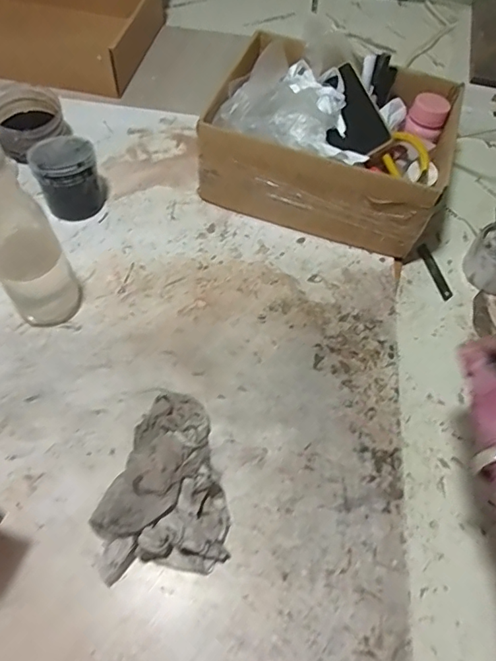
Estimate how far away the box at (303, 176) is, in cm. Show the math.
Endpoints: (199, 119), (448, 186)
True size ≈ 36.2 cm
Apparent size = √((448 − 199)² + (186 − 119)²) = 258 px
Focal length ≈ 480 px
Distance from the camera = focal length × true size / apparent size = 480 × 36.2 / 258 = 67.3 cm
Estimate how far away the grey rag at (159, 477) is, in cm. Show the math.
Endpoints: (168, 391), (168, 567)
True size ≈ 16.8 cm
Apparent size = 567 − 391 = 176 px
Distance from the camera = focal length × true size / apparent size = 480 × 16.8 / 176 = 45.8 cm
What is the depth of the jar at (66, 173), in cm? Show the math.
Endpoints: (55, 137), (79, 221)
True size ≈ 11.8 cm
Apparent size = √((79 − 55)² + (221 − 137)²) = 87 px
Distance from the camera = focal length × true size / apparent size = 480 × 11.8 / 87 = 65.1 cm
